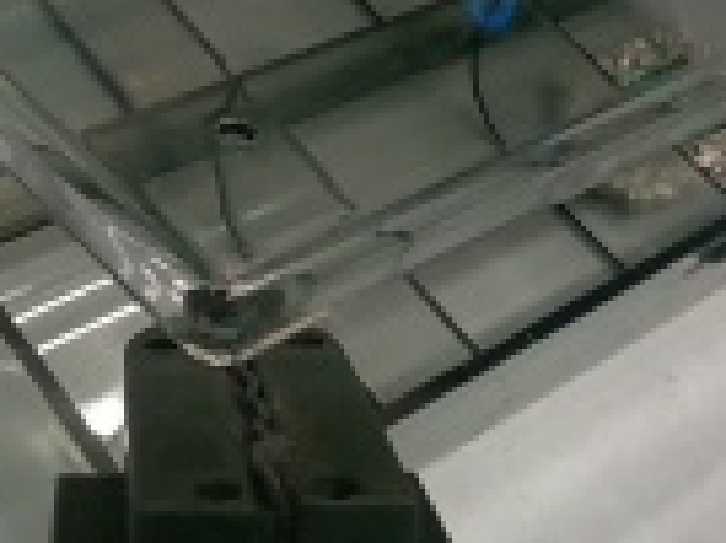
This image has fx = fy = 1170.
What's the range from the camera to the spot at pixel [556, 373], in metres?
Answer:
About 0.194 metres.
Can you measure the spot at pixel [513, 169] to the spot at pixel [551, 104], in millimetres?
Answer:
About 110 millimetres.
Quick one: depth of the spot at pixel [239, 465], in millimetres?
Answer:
About 82 millimetres.
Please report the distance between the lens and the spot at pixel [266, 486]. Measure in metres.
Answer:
About 0.082 metres.
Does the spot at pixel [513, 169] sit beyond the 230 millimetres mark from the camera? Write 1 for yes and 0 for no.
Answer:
0
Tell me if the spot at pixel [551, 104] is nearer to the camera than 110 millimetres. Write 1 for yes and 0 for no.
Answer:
0
